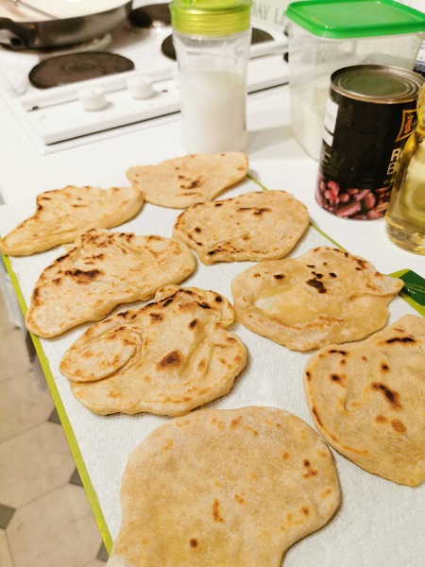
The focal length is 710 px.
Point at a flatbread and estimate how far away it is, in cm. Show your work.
Location: (158, 355)
Opposite edges: (71, 380), (237, 336)
Apparent size = √((237 − 71)² + (380 − 336)²) = 172 px
Actual size ≈ 11.3 cm
Depth = focal length × actual size ÷ apparent size = 710 × 11.3 ÷ 172 = 46.6 cm
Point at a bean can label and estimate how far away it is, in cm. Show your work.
Location: (365, 137)
Opposite edges: (344, 216), (383, 67)
Apparent size = √((383 − 344)² + (216 − 67)²) = 154 px
Actual size ≈ 11.6 cm
Depth = focal length × actual size ÷ apparent size = 710 × 11.6 ÷ 154 = 53.5 cm
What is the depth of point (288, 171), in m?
0.646
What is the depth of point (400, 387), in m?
0.450
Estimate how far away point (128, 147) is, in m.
0.680
